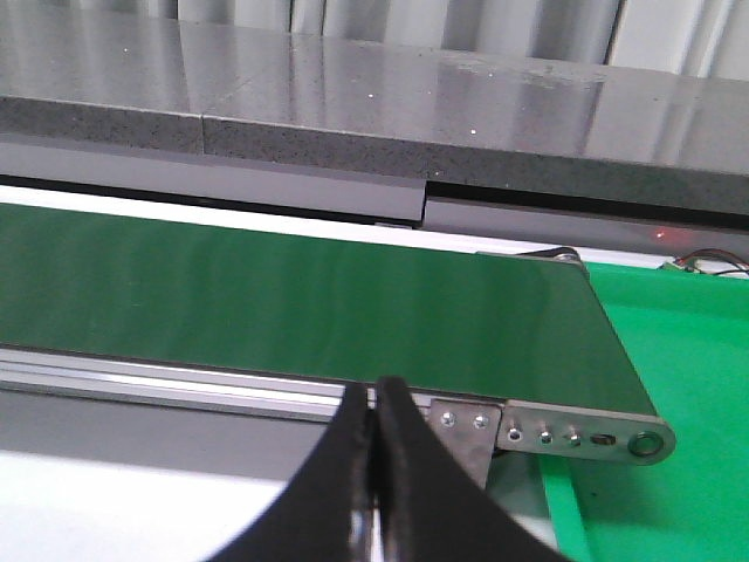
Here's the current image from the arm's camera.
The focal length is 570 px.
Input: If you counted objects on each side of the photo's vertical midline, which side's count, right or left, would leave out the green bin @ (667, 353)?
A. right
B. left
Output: B.
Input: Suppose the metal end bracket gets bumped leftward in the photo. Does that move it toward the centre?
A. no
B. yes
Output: B.
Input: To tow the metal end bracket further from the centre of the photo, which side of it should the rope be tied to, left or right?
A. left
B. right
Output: B.
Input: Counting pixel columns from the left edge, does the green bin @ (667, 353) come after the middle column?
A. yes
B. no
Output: A.
